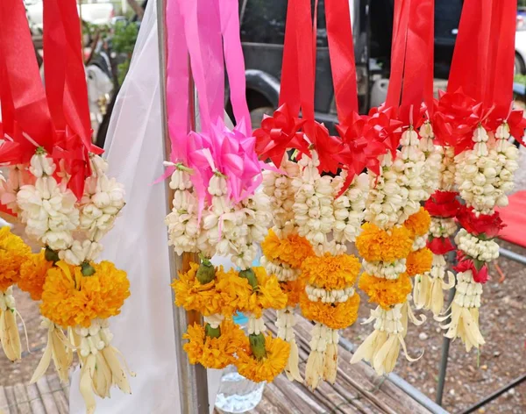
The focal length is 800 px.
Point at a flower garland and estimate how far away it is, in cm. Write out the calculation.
Pixel: (393, 249)
Edge pixels: (379, 374), (410, 126)
Span in the image = √((410 − 379)² + (374 − 126)²) = 250 px
True span ≈ 20.2 cm
Distance from the camera = focal length × true span / span in the image = 800 × 20.2 / 250 = 64.6 cm
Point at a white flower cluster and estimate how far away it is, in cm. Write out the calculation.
Pixel: (313, 203)
Edge pixels: (312, 152), (318, 253)
Span in the image = √((318 − 312)² + (253 − 152)²) = 101 px
True span ≈ 7.6 cm
Distance from the camera = focal length × true span / span in the image = 800 × 7.6 / 101 = 60.2 cm
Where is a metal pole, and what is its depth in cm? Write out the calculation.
Pixel: (444, 355)
Edge pixels: (438, 404), (453, 287)
Span in the image = √((453 − 438)² + (404 − 287)²) = 118 px
True span ≈ 14.6 cm
Distance from the camera = focal length × true span / span in the image = 800 × 14.6 / 118 = 99.0 cm
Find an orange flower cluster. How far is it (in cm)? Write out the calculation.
Pixel: (83, 294)
Edge pixels: (42, 301), (129, 285)
Span in the image = √((129 − 42)² + (301 − 285)²) = 88 px
True span ≈ 6.1 cm
Distance from the camera = focal length × true span / span in the image = 800 × 6.1 / 88 = 55.5 cm
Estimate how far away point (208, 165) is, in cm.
55.8
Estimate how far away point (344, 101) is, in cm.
61.7
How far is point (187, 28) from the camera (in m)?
0.551
